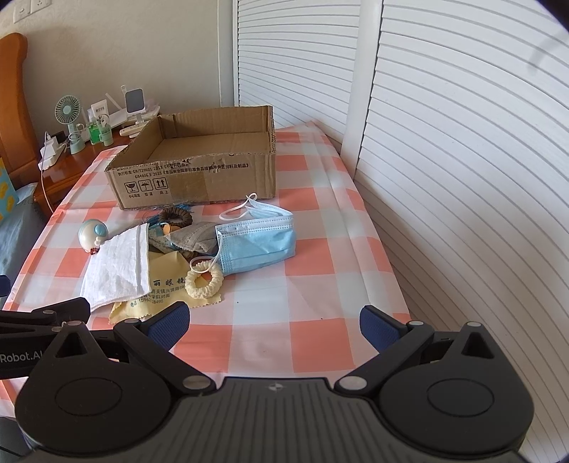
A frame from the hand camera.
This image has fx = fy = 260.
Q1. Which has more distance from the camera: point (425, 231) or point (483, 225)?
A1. Point (425, 231).

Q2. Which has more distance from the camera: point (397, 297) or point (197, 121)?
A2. Point (197, 121).

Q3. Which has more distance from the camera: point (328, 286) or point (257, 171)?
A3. Point (257, 171).

